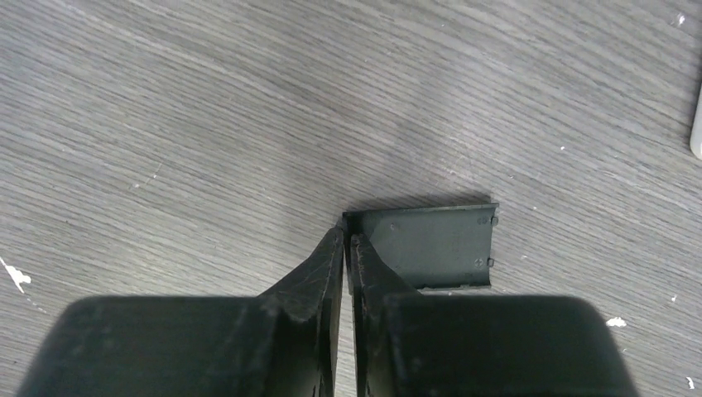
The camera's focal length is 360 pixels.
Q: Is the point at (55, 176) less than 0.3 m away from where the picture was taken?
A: yes
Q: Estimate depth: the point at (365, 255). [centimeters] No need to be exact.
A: 11 cm
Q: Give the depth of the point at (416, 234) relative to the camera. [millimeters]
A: 148 mm
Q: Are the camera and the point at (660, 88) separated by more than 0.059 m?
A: yes
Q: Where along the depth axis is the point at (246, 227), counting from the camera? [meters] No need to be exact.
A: 0.15 m
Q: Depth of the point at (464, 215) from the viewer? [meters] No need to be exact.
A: 0.15 m
